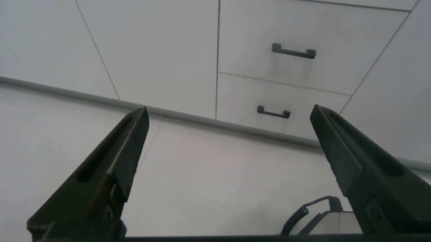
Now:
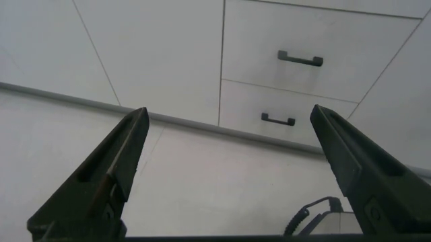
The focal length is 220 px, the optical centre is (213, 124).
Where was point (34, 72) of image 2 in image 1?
[34, 66]
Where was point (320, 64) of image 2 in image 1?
[313, 57]
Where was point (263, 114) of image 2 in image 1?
[259, 107]
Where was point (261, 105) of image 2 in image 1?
[257, 98]
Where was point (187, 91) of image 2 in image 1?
[185, 85]
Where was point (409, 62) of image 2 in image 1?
[398, 54]
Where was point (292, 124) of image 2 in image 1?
[287, 116]
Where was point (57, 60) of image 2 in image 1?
[57, 55]
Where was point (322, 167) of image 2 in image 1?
[321, 162]
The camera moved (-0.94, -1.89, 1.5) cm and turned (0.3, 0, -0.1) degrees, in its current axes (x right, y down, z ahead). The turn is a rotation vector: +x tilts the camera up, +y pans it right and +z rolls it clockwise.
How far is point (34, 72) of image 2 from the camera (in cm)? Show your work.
In image 1: (34, 66)
Lens distortion: small
With the camera's turn undone = (34, 66) rotated by (-0.3, 0, 0.1) degrees = (34, 67)
Shift in y = 67 - 72 = -5 px, too small to triangulate
Depth ≈ 77.2 cm
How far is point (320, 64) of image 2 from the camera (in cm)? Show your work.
In image 1: (313, 57)
Lens distortion: small
With the camera's turn undone = (313, 57) rotated by (-0.3, 0, 0.1) degrees = (313, 58)
Shift in x = 313 - 320 = -7 px, too small to triangulate
Depth ≈ 49.4 cm
